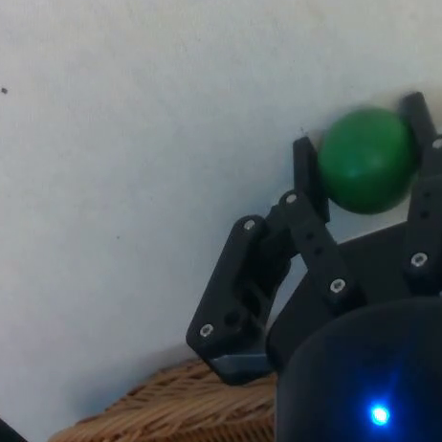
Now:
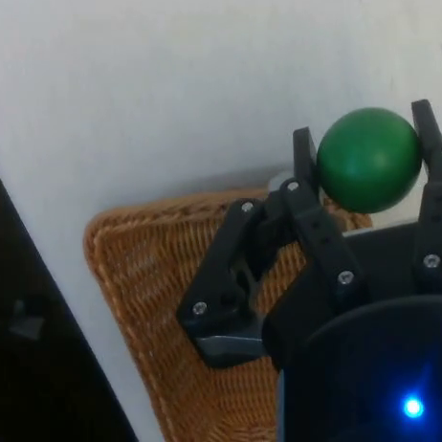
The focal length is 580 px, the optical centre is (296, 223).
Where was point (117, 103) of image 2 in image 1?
[49, 293]
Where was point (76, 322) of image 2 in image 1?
out of view
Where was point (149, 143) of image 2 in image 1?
[101, 324]
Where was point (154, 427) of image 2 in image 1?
out of view
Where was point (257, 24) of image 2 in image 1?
[182, 182]
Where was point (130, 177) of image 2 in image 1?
[92, 360]
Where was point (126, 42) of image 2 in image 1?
[35, 231]
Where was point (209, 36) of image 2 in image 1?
[129, 206]
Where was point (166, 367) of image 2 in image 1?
out of view
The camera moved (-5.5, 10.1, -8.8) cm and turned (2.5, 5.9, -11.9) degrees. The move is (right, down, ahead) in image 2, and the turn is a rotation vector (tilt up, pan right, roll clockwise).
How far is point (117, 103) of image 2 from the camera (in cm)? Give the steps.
In image 1: (49, 293)
Lens distortion: small
Corrected for the turn = (49, 293) rotated by (-2.5, -5.9, 11.9) degrees = (-39, 261)
Parallax in y = 261 - 103 = 158 px
Pixels from centre = 261 - 223 = 38 px
Depth = (focal length * move down - pixels from centre * move ahead) / parallax = (580 * 10.1 - 38 * (-8.8)) / 158 = (5858 - (-334.4)) / 158 = 6192.4 / 158 = 39.2 cm
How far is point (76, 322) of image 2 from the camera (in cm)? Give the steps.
In image 1: out of view, so can't triangulate
Depth ≈ 51.7 cm
